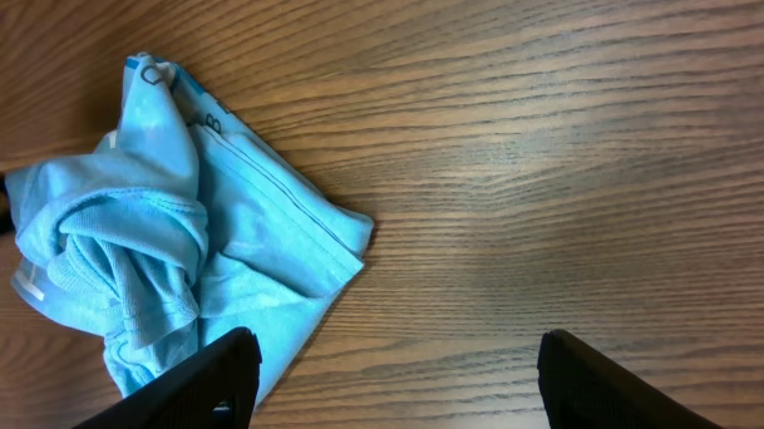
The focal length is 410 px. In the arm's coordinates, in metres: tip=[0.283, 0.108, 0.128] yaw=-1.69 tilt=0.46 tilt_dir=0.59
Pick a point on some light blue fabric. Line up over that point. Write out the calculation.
Light blue fabric: at (185, 242)
Where the gripper would land: (476, 245)
Error right in the picture ~ -0.159 m
Error up in the picture ~ -0.001 m
Picture right, in the arm's axes = (cos(yaw), sin(yaw)) = (cos(-1.69), sin(-1.69)) = (-0.119, -0.993)
Picture up, in the arm's axes = (-sin(yaw), cos(yaw)) = (0.993, -0.119)
Move = error right * picture right + error up * picture up = -0.159 * (-0.119, -0.993) + (-0.001) * (0.993, -0.119) = (0.018, 0.158) m
Target = tip + move = (0.283, 0.108) + (0.018, 0.158) = (0.301, 0.266) m
Distance to move = sqrt(0.018**2 + 0.158**2) = 0.159 m
Lined up already (within 0.02 m)? 0.159 >= 0.02, so no
